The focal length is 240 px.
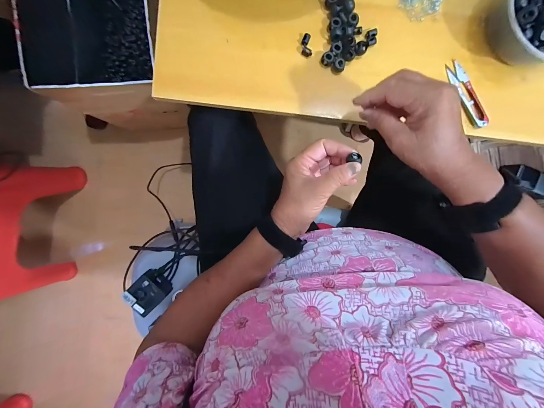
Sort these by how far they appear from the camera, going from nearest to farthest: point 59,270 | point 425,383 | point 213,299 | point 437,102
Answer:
point 425,383, point 437,102, point 213,299, point 59,270

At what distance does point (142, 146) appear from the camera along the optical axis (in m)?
0.873

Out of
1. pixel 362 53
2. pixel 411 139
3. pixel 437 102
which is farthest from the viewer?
pixel 362 53

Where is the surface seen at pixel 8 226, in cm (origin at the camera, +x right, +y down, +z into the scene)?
(-72.7, 6.3, 65.6)

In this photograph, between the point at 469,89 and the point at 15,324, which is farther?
the point at 15,324

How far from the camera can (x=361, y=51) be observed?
33.4 centimetres

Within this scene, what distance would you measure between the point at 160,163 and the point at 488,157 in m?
1.051

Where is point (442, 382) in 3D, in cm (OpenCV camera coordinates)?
(11.1, 11.6, 15.4)

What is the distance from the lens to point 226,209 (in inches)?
16.64

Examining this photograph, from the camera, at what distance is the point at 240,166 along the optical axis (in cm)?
42.7

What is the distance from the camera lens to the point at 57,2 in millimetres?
577

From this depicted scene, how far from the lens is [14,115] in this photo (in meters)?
0.882

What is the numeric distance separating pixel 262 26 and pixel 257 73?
0.066 meters

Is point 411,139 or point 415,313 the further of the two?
point 411,139

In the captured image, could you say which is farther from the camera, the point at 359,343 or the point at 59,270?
the point at 59,270

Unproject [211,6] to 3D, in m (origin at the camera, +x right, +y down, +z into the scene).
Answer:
(-0.087, -0.285, 0.343)

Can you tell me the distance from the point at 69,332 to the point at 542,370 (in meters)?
1.485

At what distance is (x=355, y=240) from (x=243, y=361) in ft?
0.667

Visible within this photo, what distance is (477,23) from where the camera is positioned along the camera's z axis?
0.331 m

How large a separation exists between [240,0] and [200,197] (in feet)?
0.987

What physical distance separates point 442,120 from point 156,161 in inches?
36.29

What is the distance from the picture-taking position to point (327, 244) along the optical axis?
1.044ft

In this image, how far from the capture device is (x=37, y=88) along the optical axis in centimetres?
48.6
